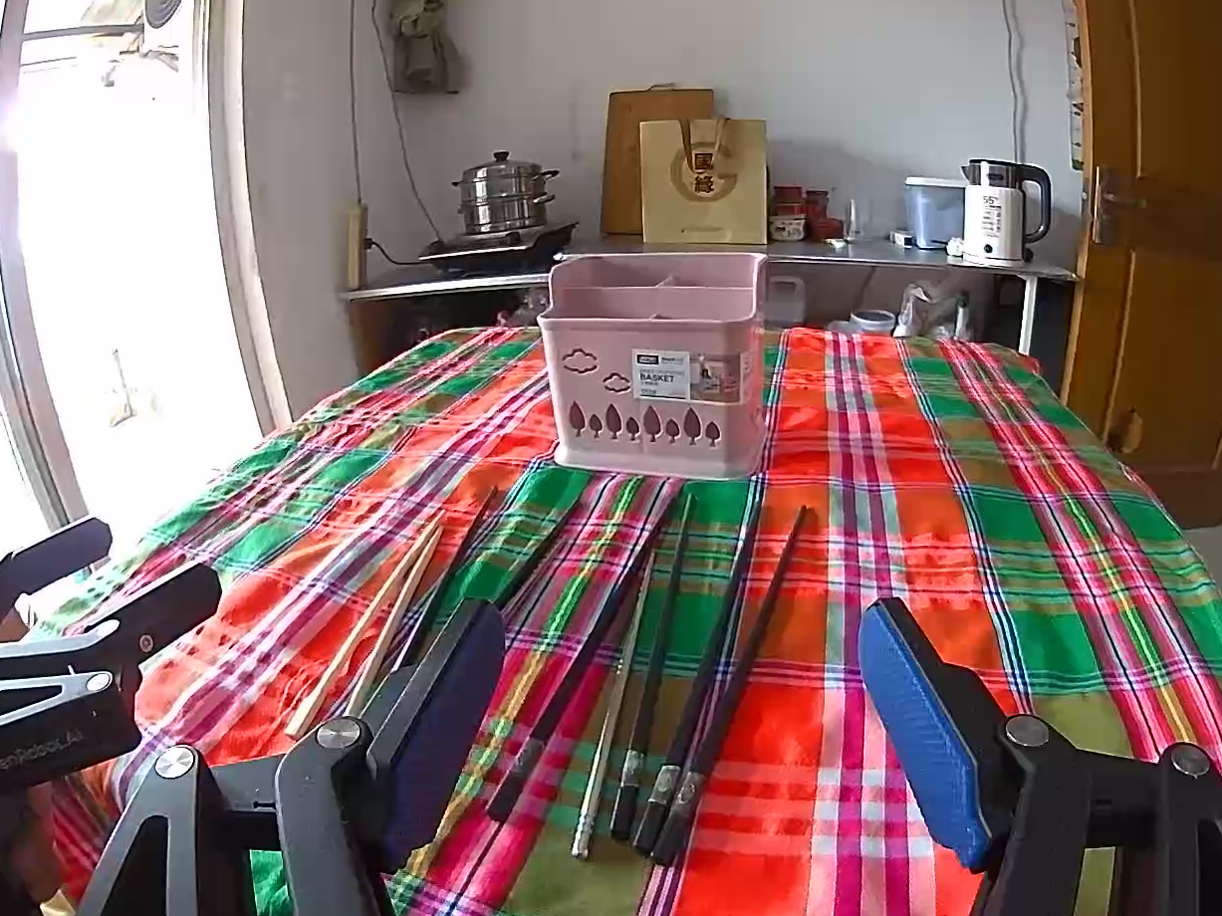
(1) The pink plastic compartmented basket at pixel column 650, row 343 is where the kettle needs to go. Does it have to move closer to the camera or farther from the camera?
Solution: Closer.
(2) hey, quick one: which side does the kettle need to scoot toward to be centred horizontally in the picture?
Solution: Left.
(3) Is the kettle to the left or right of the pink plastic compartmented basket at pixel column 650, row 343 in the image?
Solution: Right.
